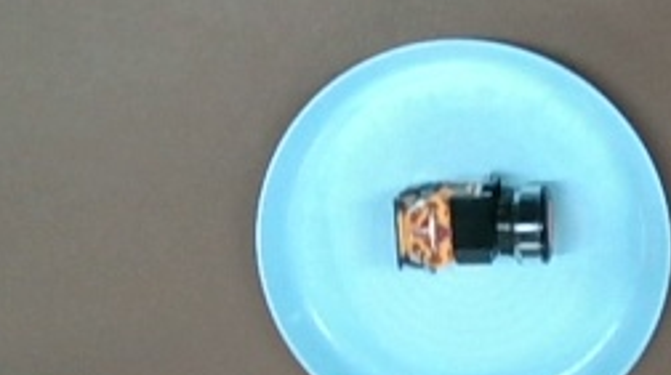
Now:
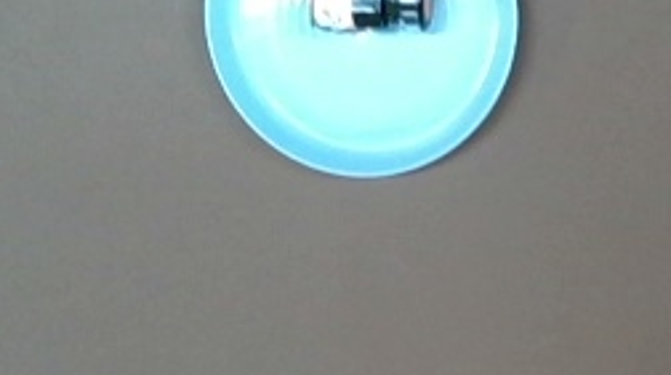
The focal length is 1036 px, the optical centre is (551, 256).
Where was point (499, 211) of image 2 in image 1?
out of view
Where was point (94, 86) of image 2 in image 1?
[119, 339]
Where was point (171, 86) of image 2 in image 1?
[218, 336]
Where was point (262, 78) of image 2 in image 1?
[335, 325]
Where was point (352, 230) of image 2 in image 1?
out of view
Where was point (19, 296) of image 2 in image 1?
out of view
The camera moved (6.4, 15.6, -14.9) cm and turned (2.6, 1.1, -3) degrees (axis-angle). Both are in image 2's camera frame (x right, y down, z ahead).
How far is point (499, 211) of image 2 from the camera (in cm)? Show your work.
In image 1: out of view, so can't triangulate
Depth ≈ 64.3 cm
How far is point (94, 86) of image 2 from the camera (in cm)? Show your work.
In image 1: (119, 339)
Lens distortion: small
Corrected for the turn = (119, 339) rotated by (-2.6, -1.1, 3) degrees = (89, 364)
Disparity in y = 364 − 86 = 278 px
Pixels from centre = 364 − 256 = 108 px
Depth = (focal length × move down − pixels from centre × move ahead) / disparity = (1036 × 15.6 − 108 × (-14.9)) / 278 = (16161.6 − (-1609.2)) / 278 = 17770.8 / 278 = 63.9 cm
